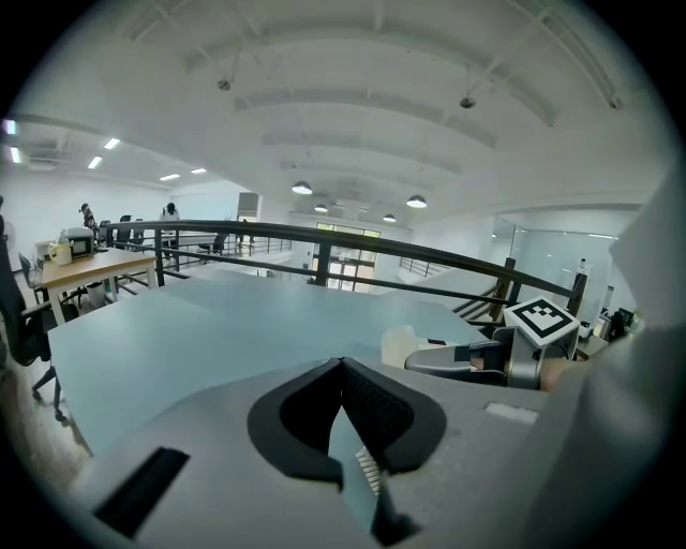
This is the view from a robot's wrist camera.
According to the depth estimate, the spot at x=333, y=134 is 12 ft from the camera.
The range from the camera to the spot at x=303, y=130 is 11 ft.
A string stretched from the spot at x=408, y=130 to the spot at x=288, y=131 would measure 10 ft.
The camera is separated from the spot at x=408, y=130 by 10 ft.
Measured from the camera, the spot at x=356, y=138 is 12 ft away.
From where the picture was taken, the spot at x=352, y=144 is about 13 ft away.
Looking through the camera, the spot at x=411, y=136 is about 11 ft away.
